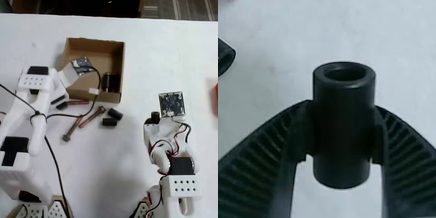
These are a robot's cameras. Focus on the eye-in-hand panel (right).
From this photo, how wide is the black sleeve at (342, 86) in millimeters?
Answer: 20mm.
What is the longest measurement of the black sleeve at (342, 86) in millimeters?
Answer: 42mm.
